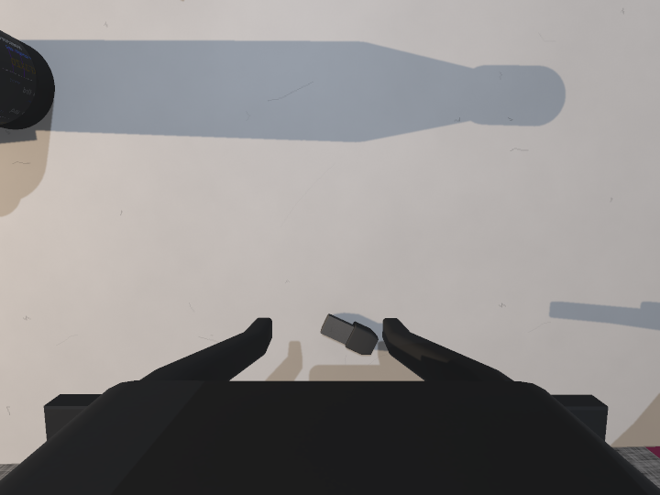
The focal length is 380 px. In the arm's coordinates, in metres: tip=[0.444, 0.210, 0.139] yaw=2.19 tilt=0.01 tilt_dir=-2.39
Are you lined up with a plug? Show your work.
Plug: at (350, 335)
Where the gripper would land: (327, 286)
Offset right in the image ≈ 0.015 m
Offset up in the image ≈ -0.029 m
Image right, in the arm's axes = (cos(yaw), sin(yaw)) = (cos(2.19), sin(2.19)) = (-0.580, 0.814)
Image up, in the arm's axes = (-sin(yaw), cos(yaw)) = (-0.814, -0.580)
Move = offset right × image right + offset up × image up = 0.015 × (-0.580, 0.814) + (-0.029) × (-0.814, -0.580) = (0.015, 0.029) m
Goal = tip + move = (0.444, 0.210) + (0.015, 0.029) = (0.459, 0.239) m
Length of the move = √(0.015² + 0.029²) = 0.033 m
Lined up (within 0.02 m)? 0.033 ≥ 0.02, so no
